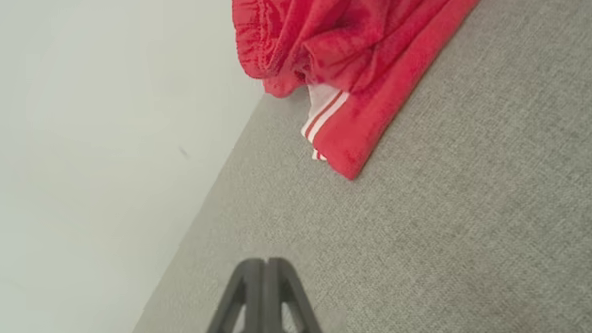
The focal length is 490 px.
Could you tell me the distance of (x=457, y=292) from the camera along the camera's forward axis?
18.1cm

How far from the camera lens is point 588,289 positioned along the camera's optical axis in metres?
0.146

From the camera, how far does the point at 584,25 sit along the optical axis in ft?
0.631

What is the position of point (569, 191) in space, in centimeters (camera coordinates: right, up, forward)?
(9.0, -0.8, 16.5)

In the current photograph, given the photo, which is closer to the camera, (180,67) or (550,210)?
(550,210)

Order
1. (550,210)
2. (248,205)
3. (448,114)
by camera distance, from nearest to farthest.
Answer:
(550,210), (448,114), (248,205)

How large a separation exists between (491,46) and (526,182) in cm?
7.6

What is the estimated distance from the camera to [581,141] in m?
0.171

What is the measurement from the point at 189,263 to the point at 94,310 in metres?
0.308

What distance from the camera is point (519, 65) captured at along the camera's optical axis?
208 mm

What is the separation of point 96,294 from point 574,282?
0.619 meters

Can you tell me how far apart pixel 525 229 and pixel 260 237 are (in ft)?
0.639

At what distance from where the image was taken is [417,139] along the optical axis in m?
0.239

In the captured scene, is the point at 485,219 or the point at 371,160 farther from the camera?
the point at 371,160

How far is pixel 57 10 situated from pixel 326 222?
37.2 centimetres

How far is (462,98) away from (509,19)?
0.040 meters

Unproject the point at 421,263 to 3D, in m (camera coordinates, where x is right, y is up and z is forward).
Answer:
(0.052, -0.040, 0.201)

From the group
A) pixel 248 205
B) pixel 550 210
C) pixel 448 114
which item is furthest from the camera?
pixel 248 205

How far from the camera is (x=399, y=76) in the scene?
0.249 m

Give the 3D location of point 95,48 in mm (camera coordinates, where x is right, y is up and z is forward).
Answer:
(-204, 119, 506)

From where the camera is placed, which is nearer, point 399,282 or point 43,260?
point 399,282

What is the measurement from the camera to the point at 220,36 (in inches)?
20.79

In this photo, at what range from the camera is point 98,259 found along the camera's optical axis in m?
0.616
